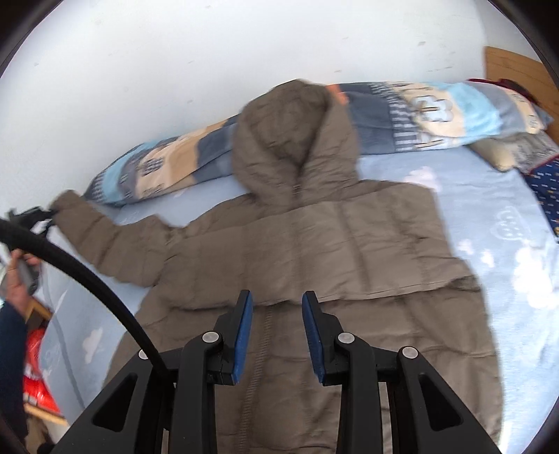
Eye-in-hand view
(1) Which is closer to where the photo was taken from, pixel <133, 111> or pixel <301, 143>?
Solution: pixel <301, 143>
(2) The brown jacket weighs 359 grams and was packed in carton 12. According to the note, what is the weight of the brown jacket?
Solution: The brown jacket weighs 359 grams.
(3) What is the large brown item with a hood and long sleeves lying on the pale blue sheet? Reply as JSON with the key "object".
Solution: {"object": "jacket"}
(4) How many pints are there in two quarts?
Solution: Four pints
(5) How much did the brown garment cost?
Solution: Can't tell from the photo.
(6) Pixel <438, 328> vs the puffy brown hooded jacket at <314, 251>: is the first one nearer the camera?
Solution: yes
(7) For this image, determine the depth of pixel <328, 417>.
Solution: 14.6cm
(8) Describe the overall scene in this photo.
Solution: A brown hooded jacket is spread out on a bed covered with a pale blue patterned sheet, with a colourful patterned bedding roll behind it and a plain light wall at the back. Two dark gripper fingers reach in from the bottom of the view. At the left edge, part of a blurry hand is visible near one of the jacket's sleeves.
